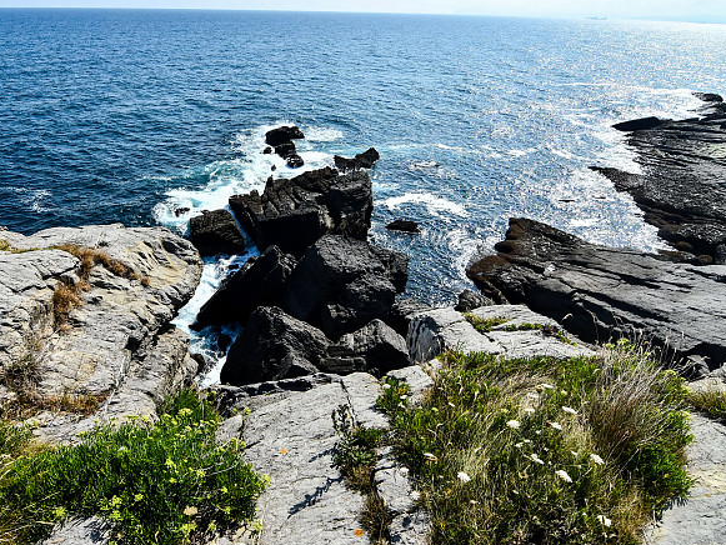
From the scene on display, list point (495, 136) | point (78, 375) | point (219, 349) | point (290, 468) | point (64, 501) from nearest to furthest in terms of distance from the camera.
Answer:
point (64, 501) → point (290, 468) → point (78, 375) → point (219, 349) → point (495, 136)

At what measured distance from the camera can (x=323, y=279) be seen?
20496 mm

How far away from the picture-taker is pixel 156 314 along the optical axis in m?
15.0

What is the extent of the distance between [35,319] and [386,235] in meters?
22.7

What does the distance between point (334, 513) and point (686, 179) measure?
46349 mm

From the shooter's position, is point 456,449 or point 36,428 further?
point 36,428

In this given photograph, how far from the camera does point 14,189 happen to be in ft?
96.0

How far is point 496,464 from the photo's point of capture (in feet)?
20.0

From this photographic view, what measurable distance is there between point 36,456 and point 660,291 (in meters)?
25.2

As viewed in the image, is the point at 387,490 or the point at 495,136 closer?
the point at 387,490

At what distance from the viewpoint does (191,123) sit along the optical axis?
47.1 metres

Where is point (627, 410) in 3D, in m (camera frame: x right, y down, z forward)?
(3.76, 1.99, 6.91)

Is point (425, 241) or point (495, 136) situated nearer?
point (425, 241)

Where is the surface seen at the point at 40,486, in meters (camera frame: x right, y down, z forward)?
(-4.38, 2.91, 5.57)

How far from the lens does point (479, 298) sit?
957 inches

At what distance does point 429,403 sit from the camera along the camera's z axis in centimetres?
762

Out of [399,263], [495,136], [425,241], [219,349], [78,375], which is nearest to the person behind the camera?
[78,375]

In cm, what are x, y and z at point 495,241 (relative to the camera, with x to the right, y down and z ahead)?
(860, -200, 3116)

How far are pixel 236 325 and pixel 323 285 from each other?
15.5 feet

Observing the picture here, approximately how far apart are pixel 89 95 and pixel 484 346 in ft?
203

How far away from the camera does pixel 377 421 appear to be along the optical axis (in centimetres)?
773

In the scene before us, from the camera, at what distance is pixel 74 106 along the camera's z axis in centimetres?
4898

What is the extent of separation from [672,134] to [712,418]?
5627cm
